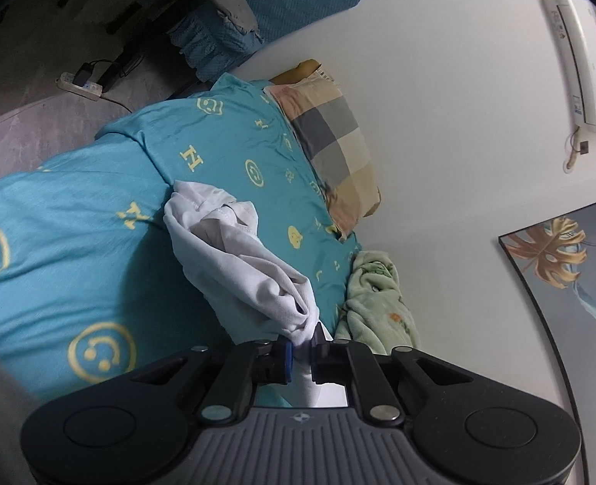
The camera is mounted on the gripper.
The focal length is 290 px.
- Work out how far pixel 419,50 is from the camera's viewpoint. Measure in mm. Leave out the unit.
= 1084
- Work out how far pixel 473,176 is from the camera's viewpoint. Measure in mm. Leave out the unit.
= 1403
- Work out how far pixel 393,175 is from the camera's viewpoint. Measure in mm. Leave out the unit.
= 1504
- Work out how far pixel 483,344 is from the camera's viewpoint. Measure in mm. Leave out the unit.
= 918
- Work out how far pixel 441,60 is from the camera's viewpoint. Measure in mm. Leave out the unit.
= 1085
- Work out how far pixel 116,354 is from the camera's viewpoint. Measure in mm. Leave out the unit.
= 249
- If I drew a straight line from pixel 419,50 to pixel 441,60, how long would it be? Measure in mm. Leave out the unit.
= 121
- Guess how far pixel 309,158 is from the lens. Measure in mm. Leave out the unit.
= 1090
